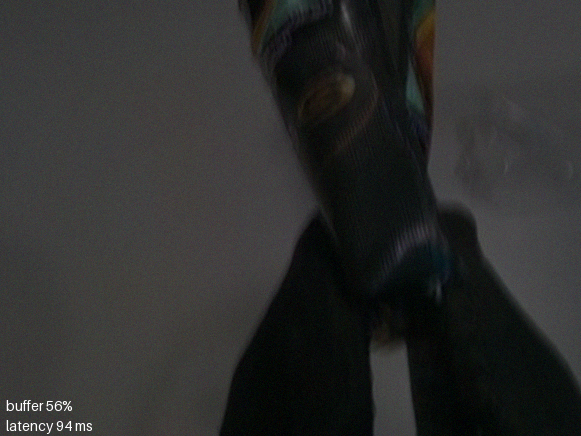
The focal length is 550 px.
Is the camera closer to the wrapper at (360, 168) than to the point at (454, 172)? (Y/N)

Y

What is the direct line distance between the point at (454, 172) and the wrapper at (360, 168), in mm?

The distance separating the point at (454, 172) and the wrapper at (360, 168) is roughly 206 mm.

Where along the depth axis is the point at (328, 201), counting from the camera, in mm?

The point at (328, 201) sits 77 mm from the camera.

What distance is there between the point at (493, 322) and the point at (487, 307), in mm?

Measured point to point, the point at (493, 322) and the point at (487, 307) are 2 mm apart.

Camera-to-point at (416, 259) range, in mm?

From the viewpoint of this photo, the point at (416, 259) is 68 mm away.

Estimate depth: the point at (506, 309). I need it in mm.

The distance between the lens and the point at (506, 309) is 67 mm.

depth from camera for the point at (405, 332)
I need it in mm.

Relative to the camera, the point at (405, 332) sits at a depth of 77 mm.

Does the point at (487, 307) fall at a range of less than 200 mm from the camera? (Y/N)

Y

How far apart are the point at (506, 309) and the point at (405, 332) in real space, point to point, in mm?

The estimated distance from the point at (405, 332) to the point at (506, 309) is 16 mm.

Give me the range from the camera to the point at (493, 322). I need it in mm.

From the lens, the point at (493, 322) is about 65 mm away.

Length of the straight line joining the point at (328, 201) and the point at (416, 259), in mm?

distance from the point at (328, 201) to the point at (416, 259) is roughly 16 mm

